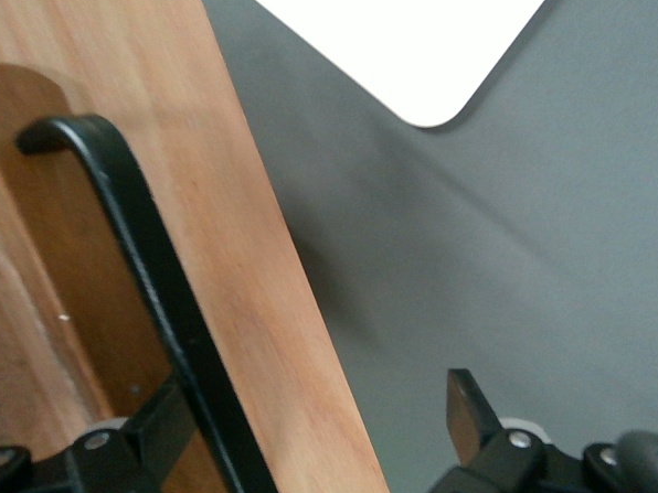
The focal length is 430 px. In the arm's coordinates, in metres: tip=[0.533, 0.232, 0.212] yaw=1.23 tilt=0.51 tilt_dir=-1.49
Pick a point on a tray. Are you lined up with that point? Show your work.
Tray: pixel (404, 21)
Where the gripper would land: (462, 212)
Offset right in the picture ≈ -0.051 m
Offset up in the picture ≈ 0.145 m
Picture right, in the arm's axes = (cos(yaw), sin(yaw)) = (cos(1.23), sin(1.23)) = (0.334, 0.942)
Picture up, in the arm's axes = (-sin(yaw), cos(yaw)) = (-0.942, 0.334)
Move = offset right × picture right + offset up × picture up = -0.051 × (0.334, 0.942) + 0.145 × (-0.942, 0.334) = (-0.154, 0.000) m
Target = tip + move = (0.533, 0.232) + (-0.154, 0.000) = (0.379, 0.232) m
Length of the move = √((-0.154)² + 0.000²) = 0.154 m
Lined up (within 0.02 m)? 0.154 ≥ 0.02, so no
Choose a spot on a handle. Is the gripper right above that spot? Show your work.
Handle: pixel (140, 253)
Where the gripper would land: (462, 212)
Offset right in the picture ≈ -0.031 m
Offset up in the picture ≈ 0.057 m (measured in the arm's xy plane; from this camera angle, the point appears below the landing spot)
Picture right, in the arm's axes = (cos(yaw), sin(yaw)) = (cos(1.23), sin(1.23)) = (0.334, 0.942)
Picture up, in the arm's axes = (-sin(yaw), cos(yaw)) = (-0.942, 0.334)
Move = offset right × picture right + offset up × picture up = -0.031 × (0.334, 0.942) + 0.057 × (-0.942, 0.334) = (-0.064, -0.010) m
Target = tip + move = (0.533, 0.232) + (-0.064, -0.010) = (0.469, 0.222) m
Length of the move = √((-0.064)² + (-0.010)²) = 0.065 m
Lined up (within 0.02 m)? 0.065 ≥ 0.02, so no
